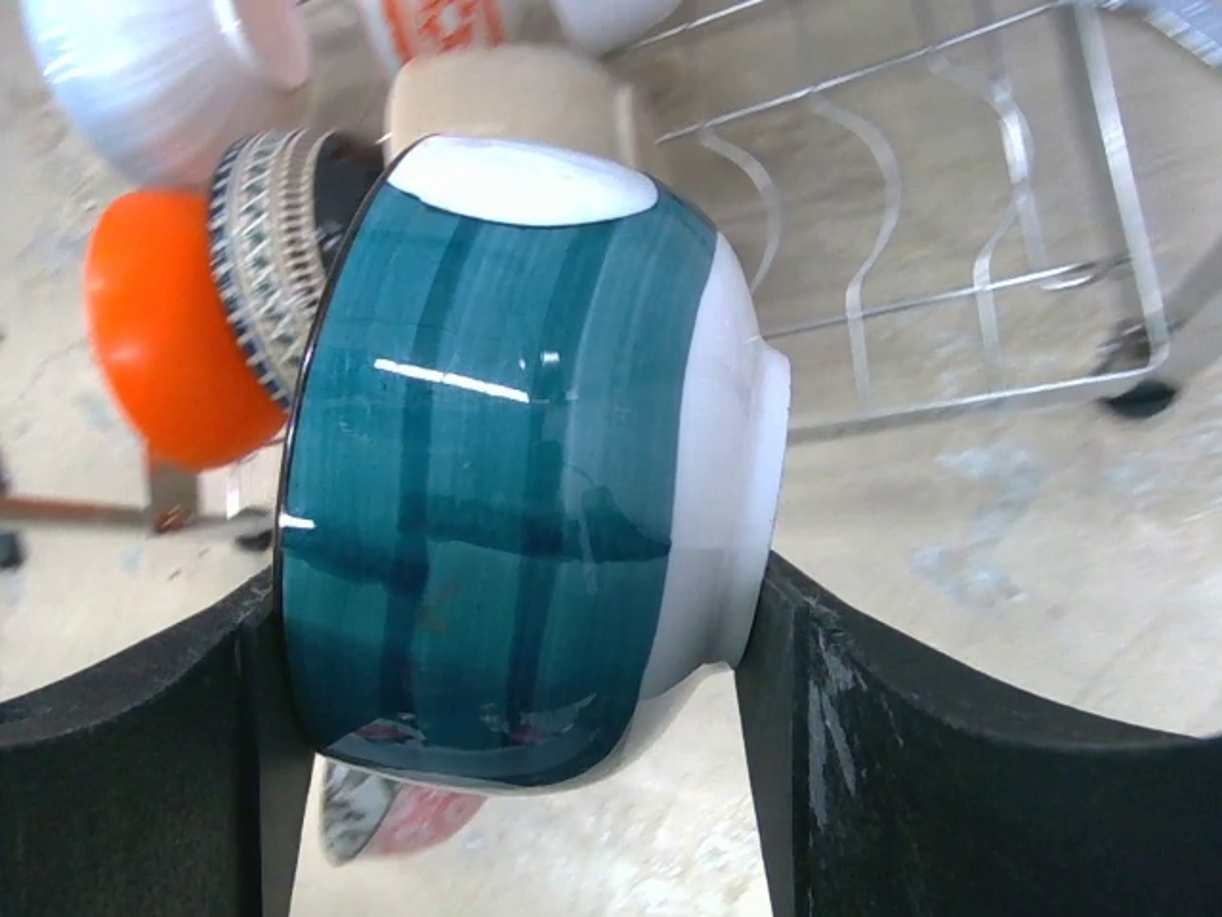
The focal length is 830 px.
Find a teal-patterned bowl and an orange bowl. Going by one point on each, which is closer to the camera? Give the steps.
Teal-patterned bowl: pixel (533, 459), depth ≈ 9.8 cm
Orange bowl: pixel (201, 411), depth ≈ 30.3 cm
Compare the depths: 9.8 < 30.3
Answer: teal-patterned bowl
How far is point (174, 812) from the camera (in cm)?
7.9
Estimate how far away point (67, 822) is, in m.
0.061
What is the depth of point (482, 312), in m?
0.100
